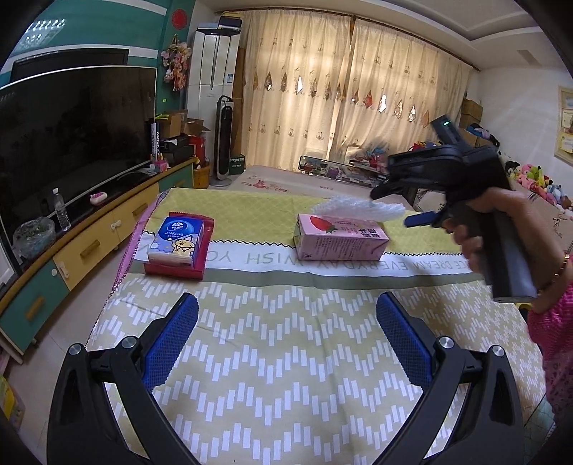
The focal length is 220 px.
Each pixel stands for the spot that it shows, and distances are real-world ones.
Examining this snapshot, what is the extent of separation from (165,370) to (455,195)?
0.880 feet

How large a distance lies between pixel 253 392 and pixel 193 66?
8.514ft

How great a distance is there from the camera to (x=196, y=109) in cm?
193.6

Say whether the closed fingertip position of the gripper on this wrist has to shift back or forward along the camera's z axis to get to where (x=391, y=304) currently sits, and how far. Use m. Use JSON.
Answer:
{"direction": "back", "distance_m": 0.038}

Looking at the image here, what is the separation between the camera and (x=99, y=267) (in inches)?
40.73

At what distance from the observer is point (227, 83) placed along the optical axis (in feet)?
6.287

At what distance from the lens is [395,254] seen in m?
0.301

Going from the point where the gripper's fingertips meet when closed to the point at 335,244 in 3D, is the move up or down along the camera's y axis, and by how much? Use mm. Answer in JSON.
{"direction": "up", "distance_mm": 26}

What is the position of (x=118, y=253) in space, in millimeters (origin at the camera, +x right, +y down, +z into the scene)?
(-1142, 114, 1180)

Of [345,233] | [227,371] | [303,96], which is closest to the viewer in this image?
[227,371]

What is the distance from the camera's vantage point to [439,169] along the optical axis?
15.4cm

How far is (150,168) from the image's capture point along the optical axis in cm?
146.9

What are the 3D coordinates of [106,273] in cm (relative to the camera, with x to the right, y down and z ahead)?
(-112.4, 22.7, 102.8)

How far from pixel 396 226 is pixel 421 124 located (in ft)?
8.863

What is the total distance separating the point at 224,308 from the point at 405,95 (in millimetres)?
2943

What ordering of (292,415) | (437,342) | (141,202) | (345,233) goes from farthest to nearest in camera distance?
(141,202), (345,233), (292,415), (437,342)

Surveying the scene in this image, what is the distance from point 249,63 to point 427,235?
2.816 meters

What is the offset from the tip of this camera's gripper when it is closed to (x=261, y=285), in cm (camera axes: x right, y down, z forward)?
(-2.5, 1.6, 9.5)

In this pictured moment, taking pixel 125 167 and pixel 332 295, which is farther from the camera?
pixel 125 167

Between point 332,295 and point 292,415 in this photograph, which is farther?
point 332,295

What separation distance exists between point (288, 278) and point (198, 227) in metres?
0.121

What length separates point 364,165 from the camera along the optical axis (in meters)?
2.372

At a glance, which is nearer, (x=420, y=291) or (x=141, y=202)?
(x=420, y=291)

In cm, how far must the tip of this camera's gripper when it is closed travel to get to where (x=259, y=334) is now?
7.3

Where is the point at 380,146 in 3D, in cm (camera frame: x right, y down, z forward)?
(121.8, -114.7, 242.5)

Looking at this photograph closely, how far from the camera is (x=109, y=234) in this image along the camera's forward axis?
1058 mm

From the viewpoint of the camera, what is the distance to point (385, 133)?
2.312m
